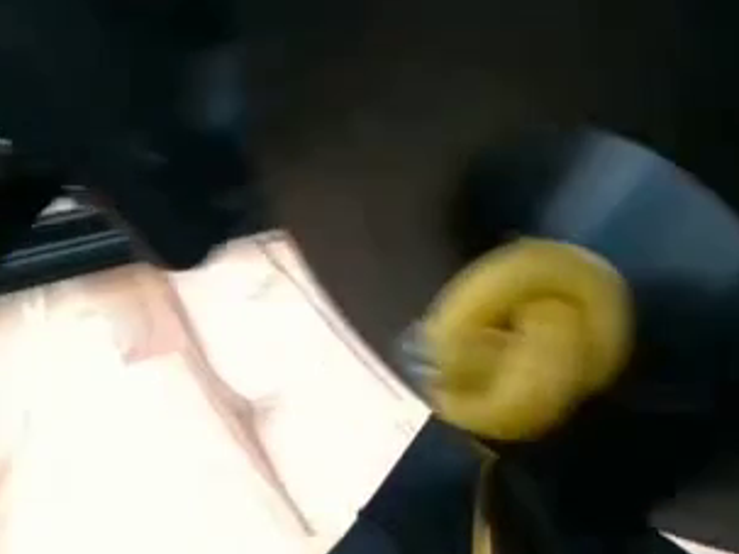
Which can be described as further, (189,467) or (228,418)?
(228,418)

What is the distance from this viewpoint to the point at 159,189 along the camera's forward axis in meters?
0.10

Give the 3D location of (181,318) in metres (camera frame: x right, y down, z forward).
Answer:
(-0.128, 0.029, 0.548)

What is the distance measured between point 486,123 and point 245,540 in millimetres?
337

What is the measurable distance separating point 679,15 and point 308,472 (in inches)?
14.94

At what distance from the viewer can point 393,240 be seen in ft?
0.30

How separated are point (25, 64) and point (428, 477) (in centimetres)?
6.1

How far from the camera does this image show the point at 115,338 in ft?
1.74

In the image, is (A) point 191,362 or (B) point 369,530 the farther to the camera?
(A) point 191,362

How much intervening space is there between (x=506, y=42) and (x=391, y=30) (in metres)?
0.01

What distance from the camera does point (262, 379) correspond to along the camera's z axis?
0.49 m

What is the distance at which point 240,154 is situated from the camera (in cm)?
10.1

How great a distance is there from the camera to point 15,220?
105 mm

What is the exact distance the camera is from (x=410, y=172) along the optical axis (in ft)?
0.28

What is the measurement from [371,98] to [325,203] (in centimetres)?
1.8

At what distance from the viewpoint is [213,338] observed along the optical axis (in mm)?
526

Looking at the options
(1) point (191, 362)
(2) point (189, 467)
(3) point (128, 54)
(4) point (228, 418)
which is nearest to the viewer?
(3) point (128, 54)

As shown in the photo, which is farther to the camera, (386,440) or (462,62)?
(386,440)

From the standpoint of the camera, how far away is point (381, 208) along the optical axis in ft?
0.30

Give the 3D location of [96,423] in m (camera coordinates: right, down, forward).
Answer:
(-0.155, 0.084, 0.455)

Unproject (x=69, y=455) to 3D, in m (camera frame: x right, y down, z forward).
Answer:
(-0.162, 0.097, 0.433)

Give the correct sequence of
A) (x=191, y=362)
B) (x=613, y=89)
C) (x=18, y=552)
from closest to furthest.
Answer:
(x=613, y=89) < (x=18, y=552) < (x=191, y=362)

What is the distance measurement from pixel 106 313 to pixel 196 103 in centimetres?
48.8
